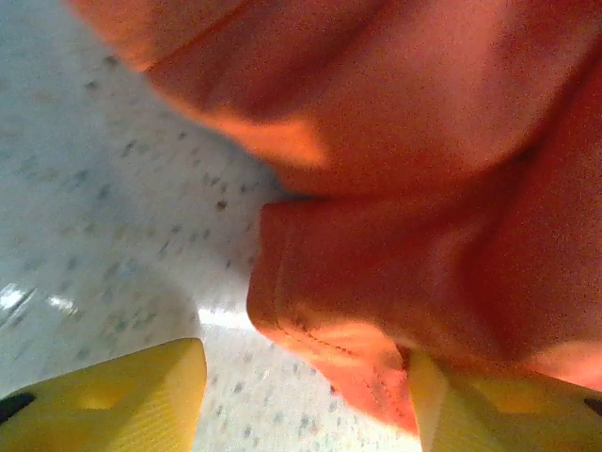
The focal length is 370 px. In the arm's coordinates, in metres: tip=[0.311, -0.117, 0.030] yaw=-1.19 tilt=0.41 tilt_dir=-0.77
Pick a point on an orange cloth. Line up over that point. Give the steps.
Orange cloth: pixel (437, 122)
Where the gripper would land: (305, 360)
Gap right in the image: about 0.016 m
Gap up in the image: about 0.058 m
Image right, in the arm's axes = (cos(yaw), sin(yaw)) = (cos(-1.19), sin(-1.19)) = (0.372, -0.928)
Image up, in the arm's axes = (-sin(yaw), cos(yaw)) = (0.928, 0.372)
Move = gap right * image right + gap up * image up = 0.016 * (0.372, -0.928) + 0.058 * (0.928, 0.372) = (0.060, 0.007) m
New position = tip + move = (0.311, -0.117) + (0.060, 0.007) = (0.371, -0.110) m
Distance to move = sqrt(0.060^2 + 0.007^2) = 0.060 m
Lined up before moving (within 0.02 m)? 0.060 >= 0.02, so no
